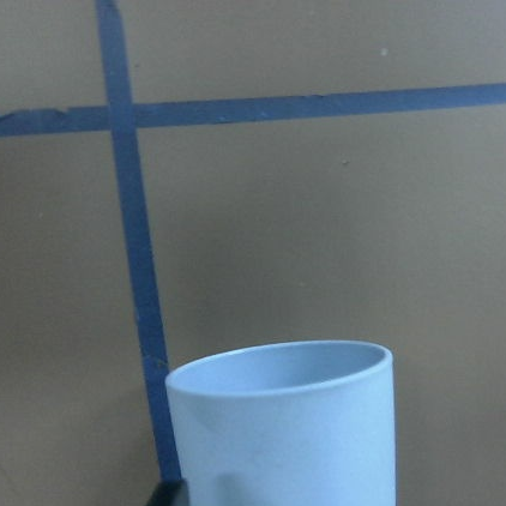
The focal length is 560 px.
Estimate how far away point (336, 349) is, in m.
0.233
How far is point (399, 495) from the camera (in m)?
0.250
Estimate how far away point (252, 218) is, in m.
0.240
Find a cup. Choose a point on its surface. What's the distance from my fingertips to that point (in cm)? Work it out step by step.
Where the fingertips would meet: at (355, 489), depth ~ 16.0 cm
Cup: at (283, 426), depth ~ 16.7 cm
Ahead = object depth - fingertip depth = 16.7 - 16.0 = 0.7 cm
Right of the fingertips ~ -2.1 cm
Down from the fingertips ~ -1.7 cm
Total distance = sqrt(ahead**2 + right**2 + down**2) = sqrt(0.7**2 + (-2.1)**2 + (-1.7)**2) = 2.8 cm
